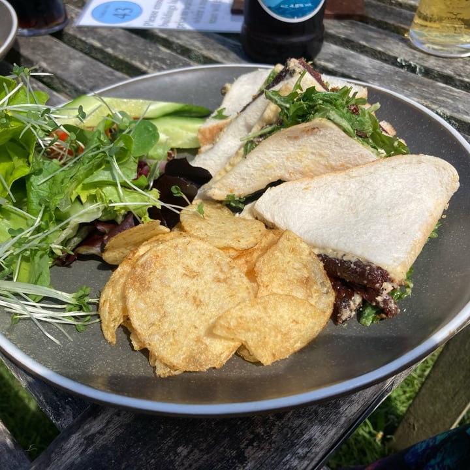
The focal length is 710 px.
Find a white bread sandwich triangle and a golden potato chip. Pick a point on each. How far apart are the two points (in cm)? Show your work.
White bread sandwich triangle: pixel (366, 217), depth ~ 35.6 cm
Golden potato chip: pixel (184, 302), depth ~ 33.3 cm
Offset across the image ~ 9.8 cm
Depth offset = 35.6 - 33.3 = 2.3 cm
Straight-line distance = sqrt(offset across the image**2 + depth offset**2) = sqrt(9.8**2 + 2.3**2) = 10.1 cm
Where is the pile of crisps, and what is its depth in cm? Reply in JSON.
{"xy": [213, 291], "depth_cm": 33.5}
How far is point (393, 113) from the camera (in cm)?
43.7
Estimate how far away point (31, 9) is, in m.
0.59
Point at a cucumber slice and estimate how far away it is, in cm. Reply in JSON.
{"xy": [126, 106], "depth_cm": 45.9}
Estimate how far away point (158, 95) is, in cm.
48.2
